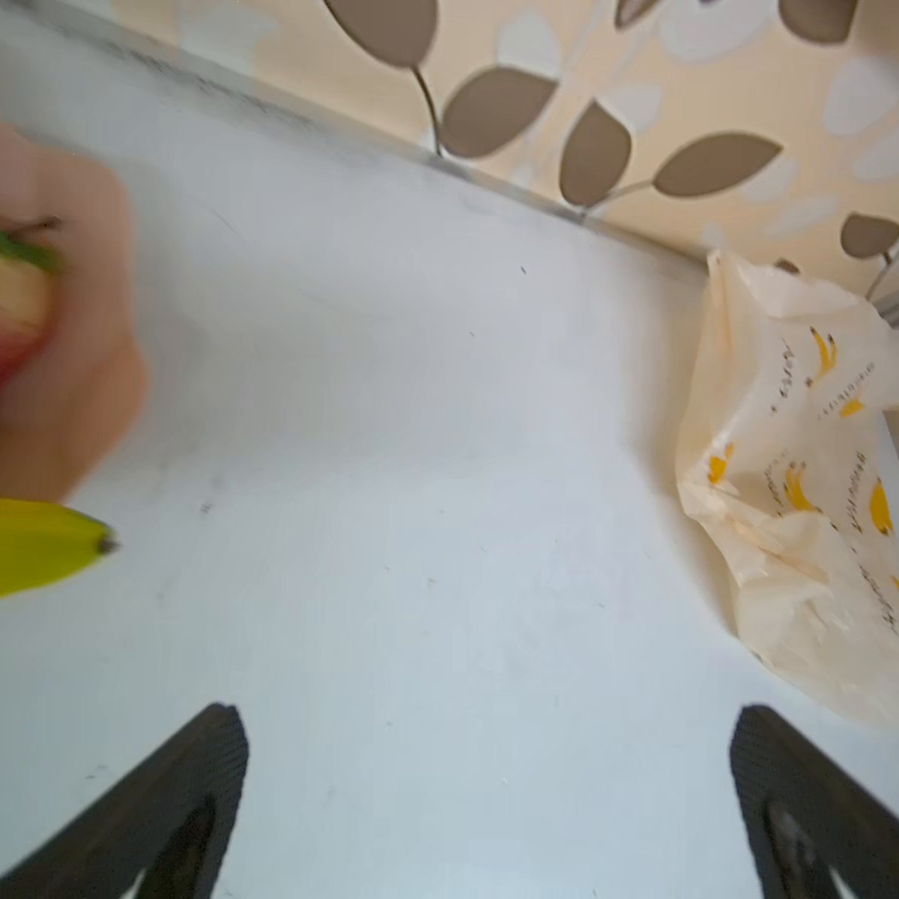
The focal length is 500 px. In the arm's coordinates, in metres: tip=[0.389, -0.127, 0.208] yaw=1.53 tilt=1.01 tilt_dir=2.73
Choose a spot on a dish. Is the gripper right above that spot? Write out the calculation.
Dish: at (86, 327)
Going straight down, the gripper lands at: (295, 710)
Gap right in the picture: about -0.118 m
Gap up in the picture: about 0.143 m
Picture right, in the arm's axes = (cos(yaw), sin(yaw)) = (cos(1.53), sin(1.53)) = (0.041, 0.999)
Picture up, in the arm's axes = (-sin(yaw), cos(yaw)) = (-0.999, 0.041)
Move = gap right * picture right + gap up * picture up = -0.118 * (0.041, 0.999) + 0.143 * (-0.999, 0.041) = (-0.148, -0.112) m
New position = tip + move = (0.389, -0.127) + (-0.148, -0.112) = (0.241, -0.239) m
Distance to move = sqrt((-0.148)^2 + (-0.112)^2) = 0.186 m
Lined up (within 0.02 m)? 0.186 >= 0.02, so no
